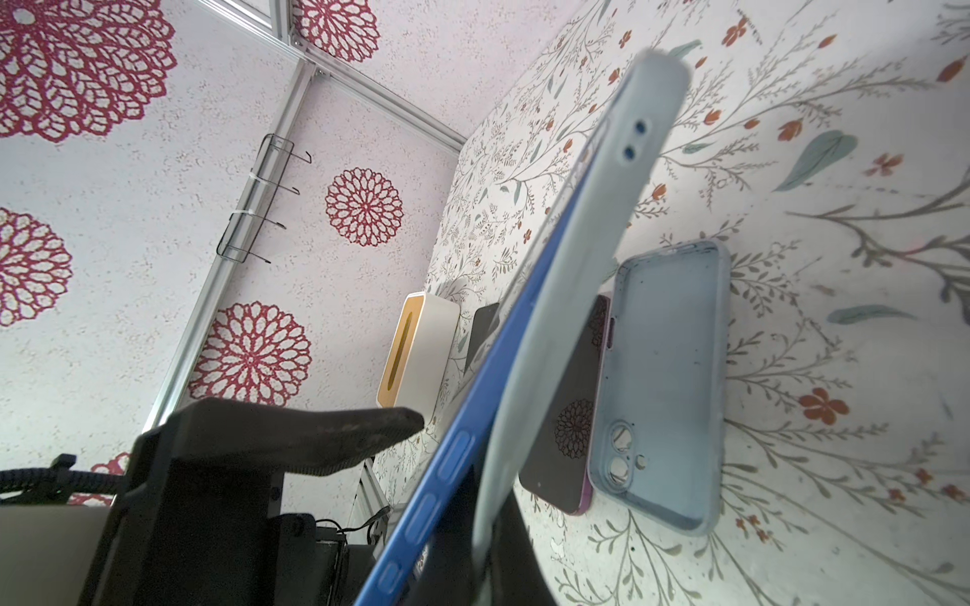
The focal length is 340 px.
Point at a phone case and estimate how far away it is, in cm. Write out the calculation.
Pixel: (658, 423)
Edges: (599, 380), (723, 389)
Apparent span = √((723 - 599)² + (389 - 380)²) = 124 px
True span ≈ 7.7 cm
Distance = focal length × true span / apparent span = 340 × 7.7 / 124 = 21.1 cm
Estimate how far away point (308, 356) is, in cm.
71.4
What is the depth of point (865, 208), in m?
0.15
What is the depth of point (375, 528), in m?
0.53
